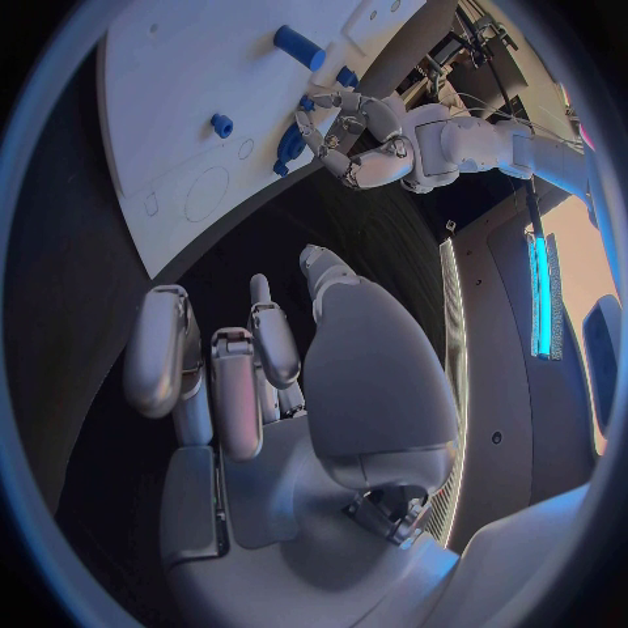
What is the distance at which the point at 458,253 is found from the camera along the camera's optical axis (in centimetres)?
218.1

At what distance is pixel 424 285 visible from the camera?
1.764m

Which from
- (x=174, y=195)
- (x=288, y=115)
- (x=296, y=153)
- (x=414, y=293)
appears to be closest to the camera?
(x=174, y=195)

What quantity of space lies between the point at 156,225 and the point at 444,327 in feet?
8.900

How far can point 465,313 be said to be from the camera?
6.054 ft

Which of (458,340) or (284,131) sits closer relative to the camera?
(284,131)

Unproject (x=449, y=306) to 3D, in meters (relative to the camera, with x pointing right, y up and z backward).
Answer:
(2.022, 0.081, -2.072)

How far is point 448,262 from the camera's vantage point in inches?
92.15

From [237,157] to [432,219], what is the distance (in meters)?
3.307

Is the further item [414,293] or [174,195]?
[414,293]

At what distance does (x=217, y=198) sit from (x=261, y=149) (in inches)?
3.02

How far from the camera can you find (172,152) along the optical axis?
3.56 inches

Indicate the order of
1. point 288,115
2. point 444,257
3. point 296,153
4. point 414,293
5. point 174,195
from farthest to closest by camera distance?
point 444,257 → point 414,293 → point 296,153 → point 288,115 → point 174,195

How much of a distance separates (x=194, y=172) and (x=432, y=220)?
3.375 metres

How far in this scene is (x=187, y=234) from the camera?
18.7 cm

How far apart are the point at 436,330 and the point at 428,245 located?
1146 millimetres

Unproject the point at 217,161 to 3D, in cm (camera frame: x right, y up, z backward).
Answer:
(-9.6, 12.8, -14.5)

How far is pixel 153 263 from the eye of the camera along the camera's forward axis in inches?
6.09

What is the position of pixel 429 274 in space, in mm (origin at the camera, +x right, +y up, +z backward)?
(1576, 416, -1969)

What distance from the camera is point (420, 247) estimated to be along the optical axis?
1.955 metres

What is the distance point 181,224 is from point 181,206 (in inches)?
0.95

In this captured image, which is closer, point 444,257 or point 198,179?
point 198,179

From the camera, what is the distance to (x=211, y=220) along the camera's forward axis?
0.702 ft
